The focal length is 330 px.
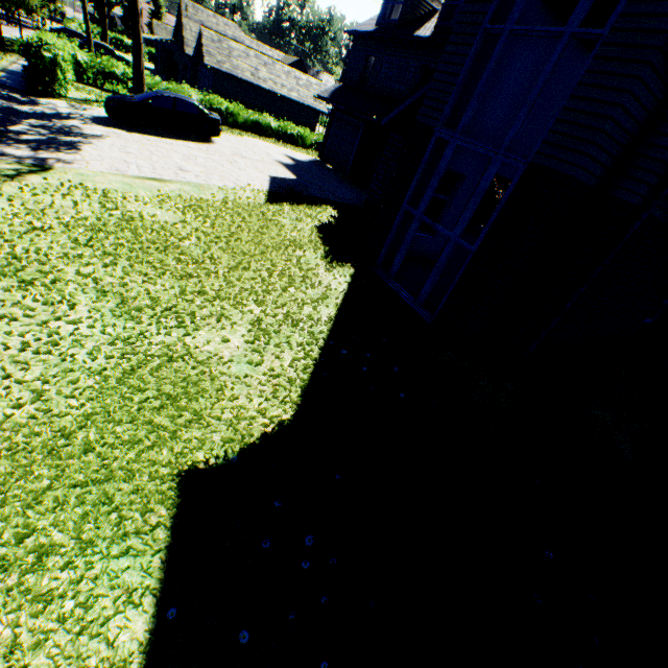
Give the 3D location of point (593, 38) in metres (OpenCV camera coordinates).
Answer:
(3.93, -4.49, 5.07)

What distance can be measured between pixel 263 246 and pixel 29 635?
809cm

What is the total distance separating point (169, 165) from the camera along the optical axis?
40.5 feet

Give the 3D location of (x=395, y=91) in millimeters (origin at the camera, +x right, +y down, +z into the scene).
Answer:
(3096, -12306, 16938)

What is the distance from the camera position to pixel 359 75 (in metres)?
19.2

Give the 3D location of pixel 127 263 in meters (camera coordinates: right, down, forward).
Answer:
(-4.29, -1.47, 6.95)

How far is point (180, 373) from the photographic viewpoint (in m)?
5.12

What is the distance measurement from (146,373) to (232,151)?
15.1 metres

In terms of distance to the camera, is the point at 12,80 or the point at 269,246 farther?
the point at 12,80

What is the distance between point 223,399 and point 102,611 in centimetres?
253

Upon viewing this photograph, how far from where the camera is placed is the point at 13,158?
9375 millimetres

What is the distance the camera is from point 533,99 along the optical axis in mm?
5758

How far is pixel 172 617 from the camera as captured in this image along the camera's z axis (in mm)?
2916

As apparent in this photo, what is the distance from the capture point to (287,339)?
241 inches

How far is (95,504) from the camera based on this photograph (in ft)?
11.3

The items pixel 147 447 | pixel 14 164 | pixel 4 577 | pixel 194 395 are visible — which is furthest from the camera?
pixel 14 164

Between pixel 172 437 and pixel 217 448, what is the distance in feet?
1.87

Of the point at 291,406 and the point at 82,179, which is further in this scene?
the point at 82,179

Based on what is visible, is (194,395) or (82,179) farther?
(82,179)

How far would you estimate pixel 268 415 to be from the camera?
484 centimetres

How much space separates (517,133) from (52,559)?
8701mm

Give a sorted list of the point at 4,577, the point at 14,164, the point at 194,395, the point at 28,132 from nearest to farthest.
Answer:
the point at 4,577, the point at 194,395, the point at 14,164, the point at 28,132

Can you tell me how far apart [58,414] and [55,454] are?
1.91 ft
